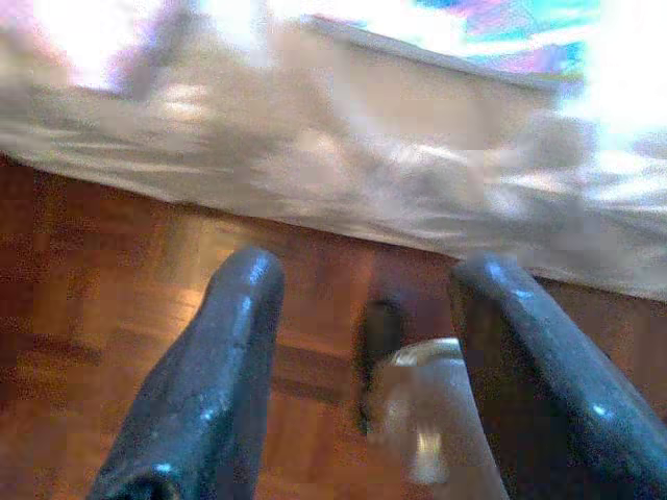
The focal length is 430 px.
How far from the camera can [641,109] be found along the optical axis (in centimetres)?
25.0

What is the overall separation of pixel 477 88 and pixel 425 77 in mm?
31

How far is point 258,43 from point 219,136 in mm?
70

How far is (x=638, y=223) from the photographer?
12.27 inches

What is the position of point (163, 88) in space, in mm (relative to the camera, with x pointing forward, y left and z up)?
(259, 107, 102)

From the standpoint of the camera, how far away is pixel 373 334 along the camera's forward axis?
0.646 metres

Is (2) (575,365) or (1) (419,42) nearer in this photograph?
(2) (575,365)

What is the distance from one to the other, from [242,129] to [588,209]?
0.250m

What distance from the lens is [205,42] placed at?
0.795ft

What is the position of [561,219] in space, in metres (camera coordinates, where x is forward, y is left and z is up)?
(0.314, -0.172, 0.024)

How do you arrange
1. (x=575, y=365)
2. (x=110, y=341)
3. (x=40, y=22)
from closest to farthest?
(x=575, y=365) < (x=40, y=22) < (x=110, y=341)

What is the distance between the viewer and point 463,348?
3.84 inches

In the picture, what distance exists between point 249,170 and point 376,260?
1.256 feet

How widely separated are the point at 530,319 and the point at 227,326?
0.050 m

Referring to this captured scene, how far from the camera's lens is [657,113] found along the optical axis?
0.821ft

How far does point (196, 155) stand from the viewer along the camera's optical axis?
0.319 metres

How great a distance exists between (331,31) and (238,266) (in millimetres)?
198

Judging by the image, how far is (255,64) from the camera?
0.246 metres

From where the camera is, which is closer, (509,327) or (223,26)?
(509,327)

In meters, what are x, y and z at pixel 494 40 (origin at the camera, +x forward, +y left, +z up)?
(0.235, -0.091, 0.120)

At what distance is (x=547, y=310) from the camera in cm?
7.2

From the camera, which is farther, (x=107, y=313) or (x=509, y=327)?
(x=107, y=313)

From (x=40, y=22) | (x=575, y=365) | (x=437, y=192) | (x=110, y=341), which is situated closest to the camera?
(x=575, y=365)
